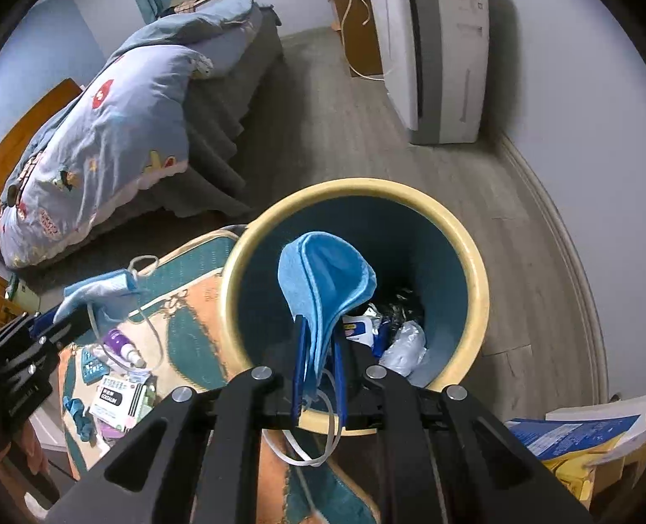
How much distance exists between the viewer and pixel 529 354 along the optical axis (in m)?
0.353

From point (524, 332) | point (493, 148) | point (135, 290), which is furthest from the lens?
point (493, 148)

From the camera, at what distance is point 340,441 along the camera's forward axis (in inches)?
14.49

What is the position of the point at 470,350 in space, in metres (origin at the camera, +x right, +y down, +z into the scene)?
(0.118, 0.070, 0.172)

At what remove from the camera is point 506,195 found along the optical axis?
20.96 inches

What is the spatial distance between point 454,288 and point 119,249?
3.483 feet

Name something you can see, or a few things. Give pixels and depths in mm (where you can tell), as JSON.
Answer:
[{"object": "small white box", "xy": [118, 398], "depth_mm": 212}, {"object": "purple bottle", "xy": [122, 344], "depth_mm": 258}, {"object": "folded mask", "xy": [326, 282], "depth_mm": 112}, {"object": "blister pack", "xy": [93, 365]}, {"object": "trash bin", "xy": [476, 282], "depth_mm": 197}]

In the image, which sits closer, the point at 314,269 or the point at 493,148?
the point at 314,269

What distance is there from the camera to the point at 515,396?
0.325 m

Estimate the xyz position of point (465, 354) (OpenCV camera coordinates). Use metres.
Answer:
(0.114, 0.073, 0.172)

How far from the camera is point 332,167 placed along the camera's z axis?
2.277 feet

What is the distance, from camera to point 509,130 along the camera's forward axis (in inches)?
20.02

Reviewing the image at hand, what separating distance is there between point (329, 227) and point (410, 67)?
1.673 feet

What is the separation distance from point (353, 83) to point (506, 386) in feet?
4.119

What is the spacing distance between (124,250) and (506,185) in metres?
1.269

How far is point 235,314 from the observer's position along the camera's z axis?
0.783 ft

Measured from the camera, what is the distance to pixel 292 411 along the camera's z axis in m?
0.064

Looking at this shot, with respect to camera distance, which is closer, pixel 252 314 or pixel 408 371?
pixel 252 314
